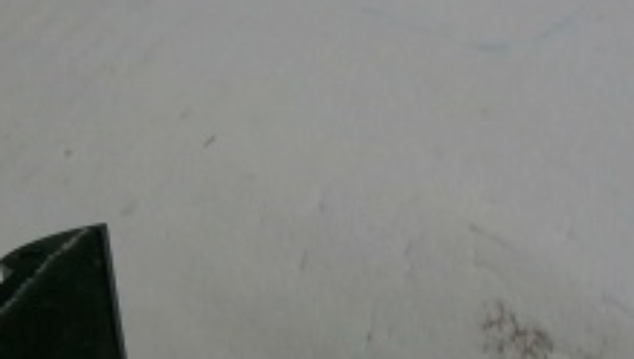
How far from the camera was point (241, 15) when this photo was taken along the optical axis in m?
0.230

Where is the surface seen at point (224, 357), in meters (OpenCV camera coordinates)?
(-0.023, 0.045, 0.156)

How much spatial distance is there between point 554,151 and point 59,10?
18.1cm

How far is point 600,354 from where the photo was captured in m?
0.148

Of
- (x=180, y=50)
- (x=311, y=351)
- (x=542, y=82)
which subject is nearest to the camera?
(x=311, y=351)

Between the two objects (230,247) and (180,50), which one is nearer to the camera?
(230,247)

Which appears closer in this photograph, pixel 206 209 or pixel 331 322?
pixel 331 322

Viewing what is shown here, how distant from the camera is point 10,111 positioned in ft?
0.692

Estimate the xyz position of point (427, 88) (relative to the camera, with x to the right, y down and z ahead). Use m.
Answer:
(0.036, -0.029, 0.203)

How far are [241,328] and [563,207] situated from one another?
0.094 metres

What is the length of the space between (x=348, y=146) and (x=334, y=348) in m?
0.064

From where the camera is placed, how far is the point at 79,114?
0.683 ft

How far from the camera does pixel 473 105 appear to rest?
0.197 metres

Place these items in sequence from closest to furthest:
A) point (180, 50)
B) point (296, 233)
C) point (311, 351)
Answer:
point (311, 351) → point (296, 233) → point (180, 50)

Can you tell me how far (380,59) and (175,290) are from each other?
0.101 meters

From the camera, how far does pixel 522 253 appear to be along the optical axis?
166 millimetres

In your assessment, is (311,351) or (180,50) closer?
(311,351)

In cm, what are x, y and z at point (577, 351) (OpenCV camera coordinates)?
(6.4, 4.2, 14.9)

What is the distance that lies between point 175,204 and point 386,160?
6.3cm

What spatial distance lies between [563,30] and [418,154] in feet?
0.241

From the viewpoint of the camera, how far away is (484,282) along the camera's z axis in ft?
0.532

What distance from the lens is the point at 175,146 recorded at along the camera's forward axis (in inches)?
7.76

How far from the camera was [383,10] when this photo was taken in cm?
22.6
